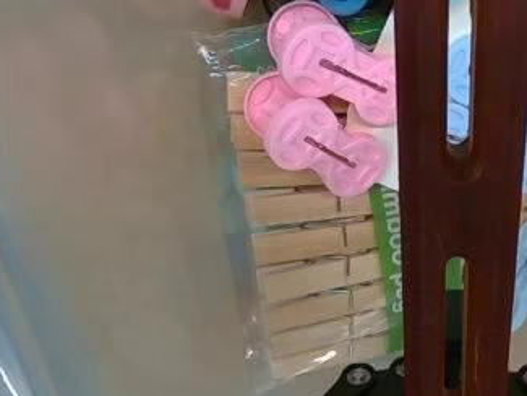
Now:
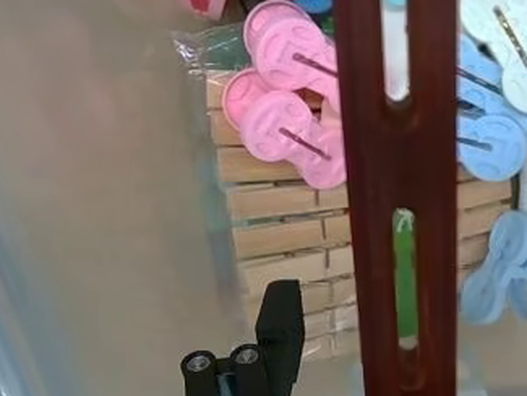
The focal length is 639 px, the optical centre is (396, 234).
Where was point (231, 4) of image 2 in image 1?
[253, 1]
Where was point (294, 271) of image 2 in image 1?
[313, 279]
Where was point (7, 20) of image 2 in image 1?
[20, 16]
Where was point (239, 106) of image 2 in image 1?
[261, 111]
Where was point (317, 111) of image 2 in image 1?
[341, 116]
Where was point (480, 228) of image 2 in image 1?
hidden
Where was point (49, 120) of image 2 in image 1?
[62, 120]
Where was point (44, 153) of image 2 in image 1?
[57, 153]
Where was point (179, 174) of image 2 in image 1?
[195, 176]
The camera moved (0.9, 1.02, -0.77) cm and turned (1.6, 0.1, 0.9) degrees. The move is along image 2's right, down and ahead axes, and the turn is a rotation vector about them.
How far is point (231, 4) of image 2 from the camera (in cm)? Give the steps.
In image 1: (253, 1)
Lens distortion: small
Without the rotation = (253, 1) rotated by (-1.6, -0.1, -0.9) degrees = (250, 23)
Shift in x = 250 - 231 = 19 px
Pixels from centre = 250 - 396 = -146 px
Depth = (focal length * move right - pixels from centre * move ahead) / shift = (639 * 0.9 - (-146) * (-0.77)) / 19 = (575.1 - 112.42) / 19 = 462.68 / 19 = 24.4 cm
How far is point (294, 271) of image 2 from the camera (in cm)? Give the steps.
In image 1: (313, 279)
Lens distortion: small
Without the rotation = (313, 279) rotated by (-1.6, -0.1, -0.9) degrees = (313, 298)
Shift in y = 298 - 271 = 27 px
Pixels from centre = 298 - 234 = 64 px
Depth = (focal length * move down - pixels from centre * move ahead) / shift = (639 * 1.02 - 64 * (-0.77)) / 27 = (651.78 - (-49.28)) / 27 = 701.06 / 27 = 26.0 cm
